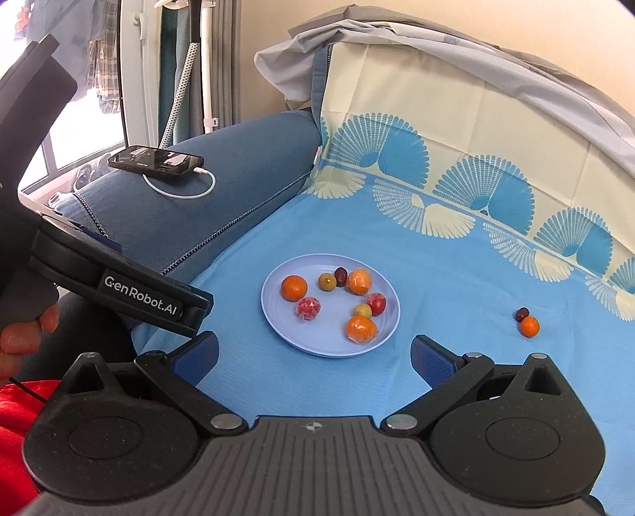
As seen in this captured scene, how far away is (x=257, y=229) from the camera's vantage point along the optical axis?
0.551 metres

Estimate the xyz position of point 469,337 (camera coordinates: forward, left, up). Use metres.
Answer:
(0.409, -0.238, -0.112)

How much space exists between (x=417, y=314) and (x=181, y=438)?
0.440m

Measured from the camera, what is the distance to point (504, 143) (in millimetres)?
571

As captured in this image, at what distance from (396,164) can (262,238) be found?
1.329ft

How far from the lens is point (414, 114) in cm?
64.0

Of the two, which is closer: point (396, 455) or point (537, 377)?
point (396, 455)

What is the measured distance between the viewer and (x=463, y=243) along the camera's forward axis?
60.9 centimetres

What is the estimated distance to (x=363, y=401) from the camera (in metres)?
0.324

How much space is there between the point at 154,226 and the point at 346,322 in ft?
0.988

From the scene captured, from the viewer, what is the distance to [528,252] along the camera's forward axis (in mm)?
598

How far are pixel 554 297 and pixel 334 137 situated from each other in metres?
0.662

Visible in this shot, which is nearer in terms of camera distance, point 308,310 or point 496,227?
point 308,310

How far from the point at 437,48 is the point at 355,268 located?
0.569 meters

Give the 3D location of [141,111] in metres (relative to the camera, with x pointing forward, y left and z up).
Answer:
(0.915, 0.695, 0.614)

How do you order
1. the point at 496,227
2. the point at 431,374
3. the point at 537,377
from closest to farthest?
the point at 537,377
the point at 431,374
the point at 496,227

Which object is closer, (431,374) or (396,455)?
(396,455)

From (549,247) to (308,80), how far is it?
810 mm

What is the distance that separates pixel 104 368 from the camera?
7.0 centimetres

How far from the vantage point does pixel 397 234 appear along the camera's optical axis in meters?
0.615

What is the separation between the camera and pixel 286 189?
669mm

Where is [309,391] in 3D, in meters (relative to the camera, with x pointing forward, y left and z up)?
(0.331, 0.008, -0.148)

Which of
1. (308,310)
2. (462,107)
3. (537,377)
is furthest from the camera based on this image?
(462,107)
